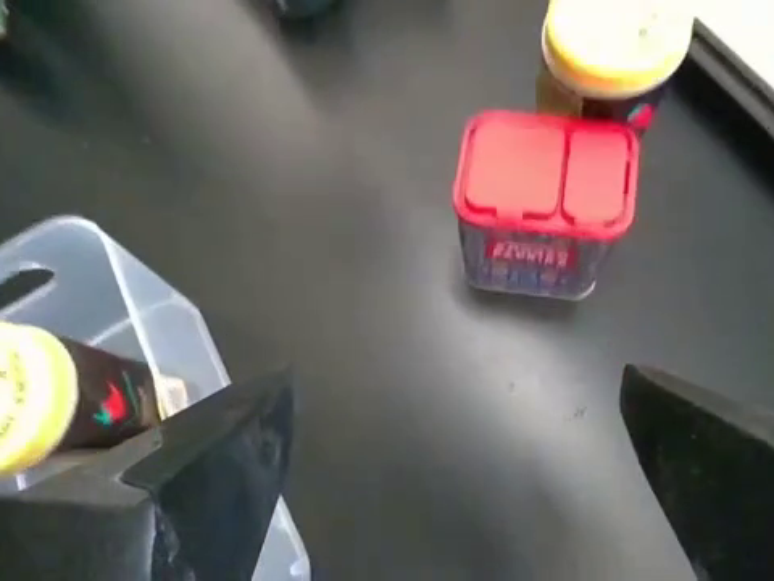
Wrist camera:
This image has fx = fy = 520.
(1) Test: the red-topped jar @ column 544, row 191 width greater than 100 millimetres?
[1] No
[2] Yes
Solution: 1
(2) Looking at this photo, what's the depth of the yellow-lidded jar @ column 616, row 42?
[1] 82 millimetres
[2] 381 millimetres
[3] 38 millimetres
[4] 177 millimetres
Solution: 4
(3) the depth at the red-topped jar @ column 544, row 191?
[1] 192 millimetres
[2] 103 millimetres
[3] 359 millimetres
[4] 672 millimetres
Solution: 1
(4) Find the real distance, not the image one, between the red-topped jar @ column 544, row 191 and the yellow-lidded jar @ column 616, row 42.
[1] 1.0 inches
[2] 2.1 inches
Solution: 2
